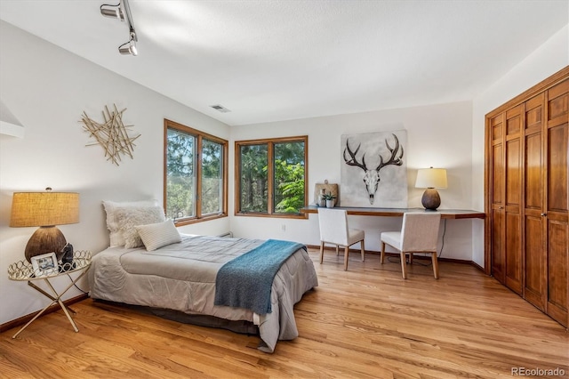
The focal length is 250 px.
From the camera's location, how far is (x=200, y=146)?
168 inches

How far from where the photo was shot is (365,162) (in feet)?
13.9

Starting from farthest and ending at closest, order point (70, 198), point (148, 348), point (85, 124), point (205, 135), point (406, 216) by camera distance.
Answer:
point (205, 135), point (406, 216), point (85, 124), point (70, 198), point (148, 348)

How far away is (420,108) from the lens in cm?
400

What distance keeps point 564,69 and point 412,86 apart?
4.66 ft

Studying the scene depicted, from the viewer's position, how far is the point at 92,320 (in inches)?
85.7

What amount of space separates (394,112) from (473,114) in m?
1.12

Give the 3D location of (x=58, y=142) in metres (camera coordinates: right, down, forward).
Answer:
(-2.19, -0.45, 2.37)

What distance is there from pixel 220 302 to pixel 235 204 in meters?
3.29

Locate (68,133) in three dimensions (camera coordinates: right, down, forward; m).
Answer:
(-2.16, -0.56, 2.45)

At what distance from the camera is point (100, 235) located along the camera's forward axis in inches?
107

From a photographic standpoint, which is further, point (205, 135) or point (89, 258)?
point (205, 135)

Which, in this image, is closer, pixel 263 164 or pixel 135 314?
pixel 135 314

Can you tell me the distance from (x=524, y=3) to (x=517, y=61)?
1.12 meters

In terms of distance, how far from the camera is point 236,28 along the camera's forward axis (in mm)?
2055

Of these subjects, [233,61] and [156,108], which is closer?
[233,61]

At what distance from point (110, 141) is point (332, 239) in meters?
3.12

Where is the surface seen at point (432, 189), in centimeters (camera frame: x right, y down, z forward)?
(230, 1, 380)

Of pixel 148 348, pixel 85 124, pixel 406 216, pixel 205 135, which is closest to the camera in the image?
pixel 148 348

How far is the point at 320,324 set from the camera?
2111 millimetres

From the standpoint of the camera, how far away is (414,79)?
303cm

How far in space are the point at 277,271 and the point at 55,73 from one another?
2.80m

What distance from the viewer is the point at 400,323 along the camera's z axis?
2119mm
